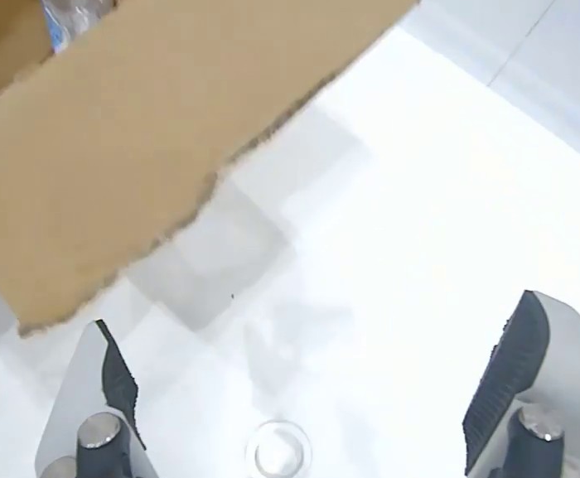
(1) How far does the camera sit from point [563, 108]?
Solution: Roughly 117.6 cm.
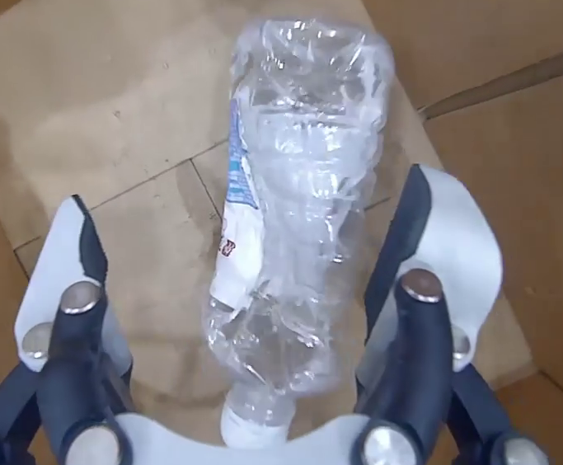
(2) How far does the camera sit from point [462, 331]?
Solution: Roughly 8.5 cm.
